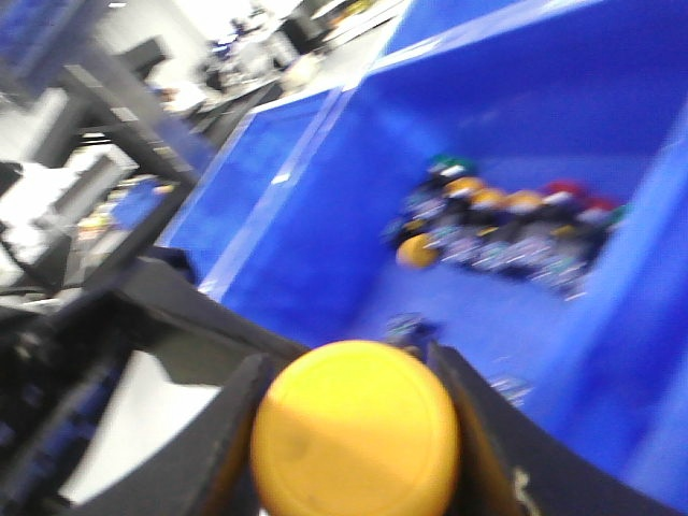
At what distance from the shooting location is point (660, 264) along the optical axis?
21.2 cm

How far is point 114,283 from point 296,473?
131mm

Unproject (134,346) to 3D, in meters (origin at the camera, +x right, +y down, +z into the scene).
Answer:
(-0.076, 0.037, 0.196)

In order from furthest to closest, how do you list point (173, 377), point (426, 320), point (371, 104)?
point (371, 104), point (426, 320), point (173, 377)

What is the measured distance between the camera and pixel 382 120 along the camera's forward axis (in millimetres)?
614

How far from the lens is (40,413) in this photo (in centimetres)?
16.5

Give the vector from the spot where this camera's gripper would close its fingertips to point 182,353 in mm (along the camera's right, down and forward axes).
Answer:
(-59, 6, 72)

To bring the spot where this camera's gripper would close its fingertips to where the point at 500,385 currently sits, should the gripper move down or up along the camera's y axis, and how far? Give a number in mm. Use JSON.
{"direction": "down", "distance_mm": 71}

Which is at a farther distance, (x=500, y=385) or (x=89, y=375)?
(x=500, y=385)

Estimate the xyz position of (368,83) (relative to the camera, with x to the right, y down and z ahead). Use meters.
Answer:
(0.031, -0.182, 0.595)

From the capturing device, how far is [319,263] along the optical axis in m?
0.61

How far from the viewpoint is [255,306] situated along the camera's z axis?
581 mm

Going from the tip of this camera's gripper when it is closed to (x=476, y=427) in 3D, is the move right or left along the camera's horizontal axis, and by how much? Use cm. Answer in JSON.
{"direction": "right", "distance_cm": 1.8}

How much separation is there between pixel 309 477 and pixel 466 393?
3.0cm

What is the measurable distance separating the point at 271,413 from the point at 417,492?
0.03m

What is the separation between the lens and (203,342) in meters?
0.18

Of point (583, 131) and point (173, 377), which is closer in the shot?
point (173, 377)

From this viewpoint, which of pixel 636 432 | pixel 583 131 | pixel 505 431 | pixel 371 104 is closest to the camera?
pixel 505 431

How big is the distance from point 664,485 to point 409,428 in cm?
11.4

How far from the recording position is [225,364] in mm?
179

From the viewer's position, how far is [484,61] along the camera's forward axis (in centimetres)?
44.5

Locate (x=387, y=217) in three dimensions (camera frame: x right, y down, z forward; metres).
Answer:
(0.057, -0.034, 0.636)

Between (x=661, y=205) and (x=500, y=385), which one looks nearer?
(x=661, y=205)

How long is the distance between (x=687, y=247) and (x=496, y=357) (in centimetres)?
25.0

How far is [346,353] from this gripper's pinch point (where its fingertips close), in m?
0.01

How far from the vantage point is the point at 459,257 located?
516 millimetres
